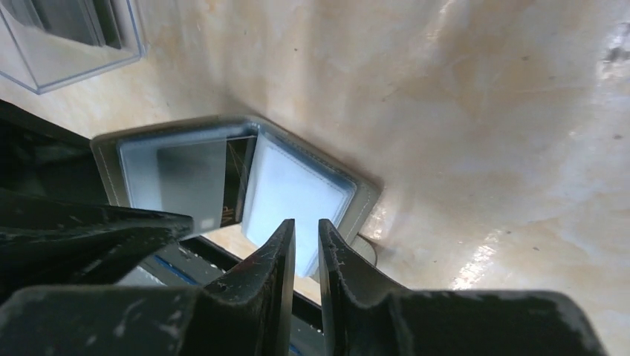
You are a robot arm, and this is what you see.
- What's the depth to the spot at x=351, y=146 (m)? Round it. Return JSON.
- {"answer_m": 0.16}
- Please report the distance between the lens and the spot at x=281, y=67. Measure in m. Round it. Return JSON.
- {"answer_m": 0.15}
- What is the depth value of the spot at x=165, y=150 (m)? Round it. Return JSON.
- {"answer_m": 0.16}
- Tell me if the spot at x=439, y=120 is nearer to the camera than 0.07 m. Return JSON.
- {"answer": false}
